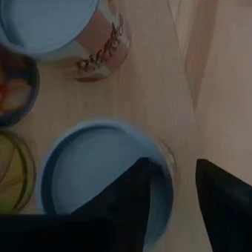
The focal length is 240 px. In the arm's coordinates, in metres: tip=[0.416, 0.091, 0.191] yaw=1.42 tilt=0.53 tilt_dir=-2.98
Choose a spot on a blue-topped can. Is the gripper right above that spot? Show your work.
Blue-topped can: at (91, 169)
Where the gripper would land: (177, 172)
Offset right in the image ~ -0.040 m
Offset up in the image ~ 0.001 m
Image right, in the arm's axes = (cos(yaw), sin(yaw)) = (cos(1.42), sin(1.42)) = (0.150, 0.989)
Image up, in the arm's axes = (-sin(yaw), cos(yaw)) = (-0.989, 0.150)
Move = offset right * image right + offset up * image up = -0.040 * (0.150, 0.989) + 0.001 * (-0.989, 0.150) = (-0.007, -0.039) m
Target = tip + move = (0.416, 0.091) + (-0.007, -0.039) = (0.409, 0.052) m
Length of the move = sqrt((-0.007)**2 + (-0.039)**2) = 0.040 m
Lined up (within 0.02 m)? 0.040 >= 0.02, so no
